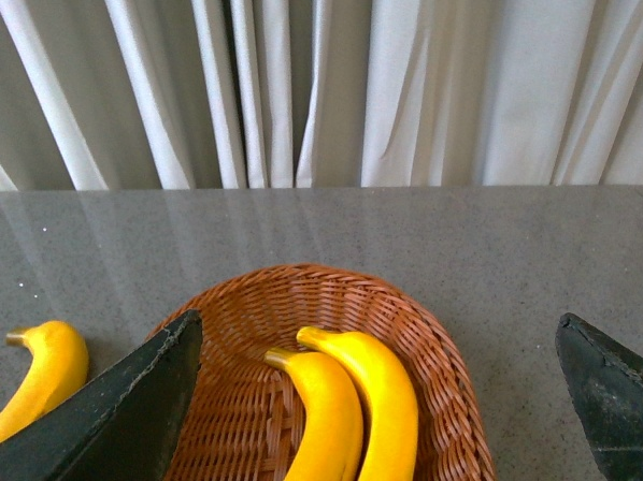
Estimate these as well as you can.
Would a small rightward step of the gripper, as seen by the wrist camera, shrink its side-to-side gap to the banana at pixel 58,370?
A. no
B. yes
A.
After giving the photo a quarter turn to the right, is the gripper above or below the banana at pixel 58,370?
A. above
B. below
B.
